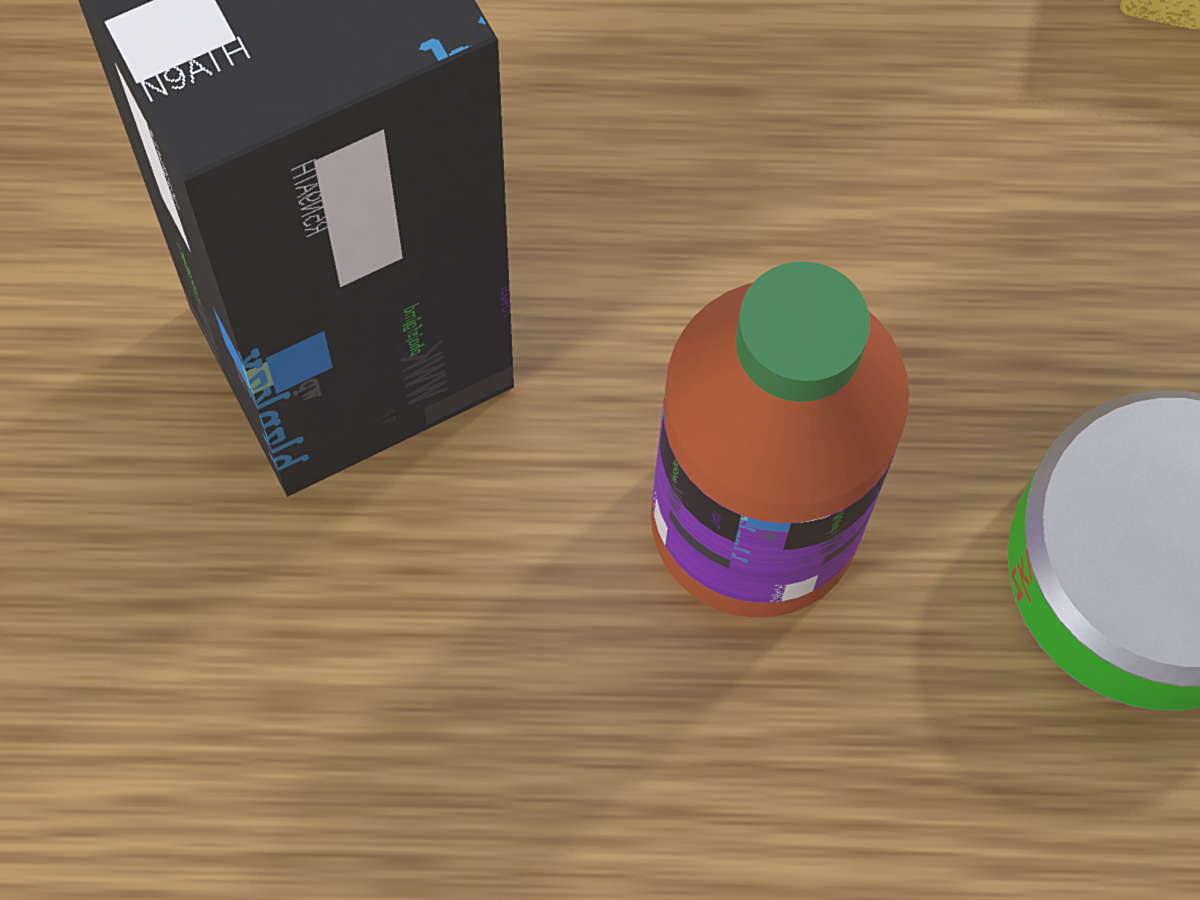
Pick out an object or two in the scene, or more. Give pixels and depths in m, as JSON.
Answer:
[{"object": "bottle", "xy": [775, 440], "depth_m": 0.549}]

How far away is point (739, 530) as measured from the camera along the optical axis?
58.5cm

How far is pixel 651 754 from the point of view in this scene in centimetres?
63.7

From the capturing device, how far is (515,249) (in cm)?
69.0

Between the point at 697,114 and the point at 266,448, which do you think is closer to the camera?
the point at 266,448

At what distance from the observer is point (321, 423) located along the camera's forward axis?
626 mm

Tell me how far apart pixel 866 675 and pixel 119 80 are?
0.27 meters

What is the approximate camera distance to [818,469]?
1.821 ft

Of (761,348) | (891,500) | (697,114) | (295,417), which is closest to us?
(761,348)

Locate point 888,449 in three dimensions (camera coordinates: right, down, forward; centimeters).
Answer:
(7.0, 0.0, 56.4)

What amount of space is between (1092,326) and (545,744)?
20.5 cm

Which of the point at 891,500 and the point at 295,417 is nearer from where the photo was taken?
the point at 295,417

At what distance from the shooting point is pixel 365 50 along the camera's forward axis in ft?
1.60

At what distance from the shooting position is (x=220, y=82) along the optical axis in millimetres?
485

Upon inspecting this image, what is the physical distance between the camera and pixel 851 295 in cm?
53.4

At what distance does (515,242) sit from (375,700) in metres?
0.14

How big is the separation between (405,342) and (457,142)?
95 millimetres

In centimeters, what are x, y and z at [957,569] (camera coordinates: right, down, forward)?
(10.2, 3.4, 65.7)
